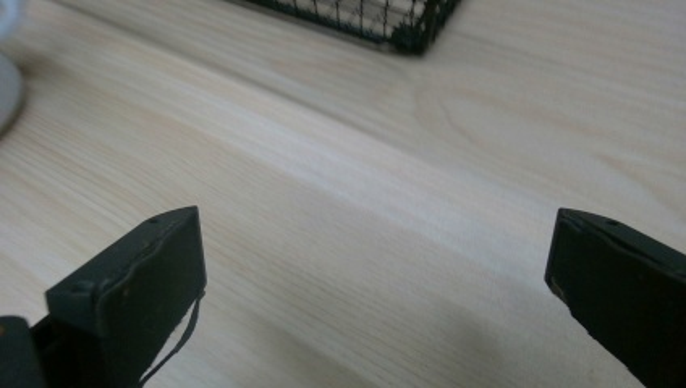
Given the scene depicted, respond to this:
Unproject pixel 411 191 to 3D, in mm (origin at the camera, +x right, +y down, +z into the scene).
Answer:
(28, -1, 144)

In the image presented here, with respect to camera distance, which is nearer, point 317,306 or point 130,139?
point 317,306

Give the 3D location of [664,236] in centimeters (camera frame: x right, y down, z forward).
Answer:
(12.1, 1.6, 13.1)

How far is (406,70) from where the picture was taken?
178 millimetres

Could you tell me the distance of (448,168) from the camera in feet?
0.488

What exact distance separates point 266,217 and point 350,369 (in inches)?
2.51

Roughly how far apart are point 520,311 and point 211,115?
6.05 inches

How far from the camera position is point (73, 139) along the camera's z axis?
163 mm

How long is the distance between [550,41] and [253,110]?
16.0 cm

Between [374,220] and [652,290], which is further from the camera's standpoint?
[374,220]

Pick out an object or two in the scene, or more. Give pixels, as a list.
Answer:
- wire basket [405,25]

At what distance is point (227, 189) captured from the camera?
14.7 centimetres

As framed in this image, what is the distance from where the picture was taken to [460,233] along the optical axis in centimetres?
13.5

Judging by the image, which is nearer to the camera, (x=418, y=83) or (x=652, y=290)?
(x=652, y=290)

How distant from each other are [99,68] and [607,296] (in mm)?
233

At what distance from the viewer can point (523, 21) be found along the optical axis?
19.4 centimetres

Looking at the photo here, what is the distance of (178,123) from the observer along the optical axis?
0.545 feet

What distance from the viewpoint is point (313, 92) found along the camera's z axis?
172 mm
